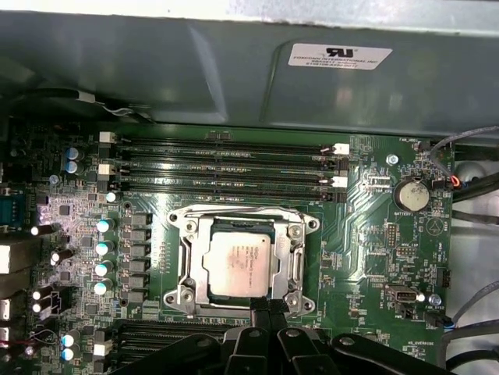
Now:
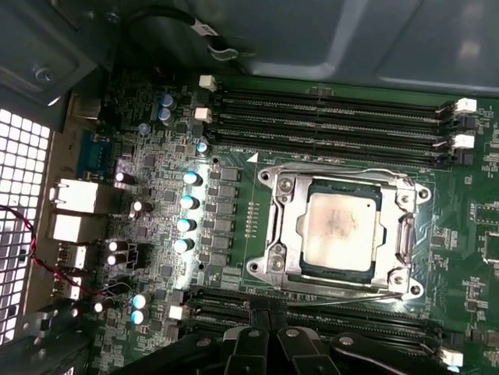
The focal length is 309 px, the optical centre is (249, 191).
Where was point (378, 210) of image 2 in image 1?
[272, 243]
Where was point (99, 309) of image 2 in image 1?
[30, 352]
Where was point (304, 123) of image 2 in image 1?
[205, 167]
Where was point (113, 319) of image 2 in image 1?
[47, 356]
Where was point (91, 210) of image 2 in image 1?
[6, 271]
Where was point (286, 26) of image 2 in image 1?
[166, 95]
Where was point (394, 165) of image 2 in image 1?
[287, 200]
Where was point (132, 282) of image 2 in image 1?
[61, 322]
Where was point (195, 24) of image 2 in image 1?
[80, 97]
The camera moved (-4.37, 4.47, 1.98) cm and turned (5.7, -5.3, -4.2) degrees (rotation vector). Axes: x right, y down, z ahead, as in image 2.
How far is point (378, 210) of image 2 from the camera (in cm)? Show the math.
Match in image 1: (272, 243)
Lens distortion: small
Corrected for the turn = (272, 243) rotated by (-5.7, 5.3, 4.2) degrees = (297, 279)
Disparity in x = 297 − 378 = -81 px
Pixels from centre = 297 − 249 = 48 px
Depth = (focal length × move right − pixels from centre × move ahead) ÷ disparity = (309 × (-4.37) − 48 × 1.98) ÷ (-81) = (-1350.33 − 95.04) ÷ (-81) = -1445.37 ÷ (-81) = 17.8 cm
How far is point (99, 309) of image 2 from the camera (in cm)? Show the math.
Match in image 1: (30, 352)
Lens distortion: small
Corrected for the turn = (30, 352) rotated by (-5.7, 5.3, 4.2) degrees = (48, 366)
Disparity in y = 366 − 309 = 57 px
Pixels from centre = 366 − 191 = 175 px
Depth = (focal length × move down − pixels from centre × move ahead) ÷ disparity = (309 × 4.47 − 175 × 1.98) ÷ 57 = (1381.23 − 346.5) ÷ 57 = 1034.73 ÷ 57 = 18.2 cm
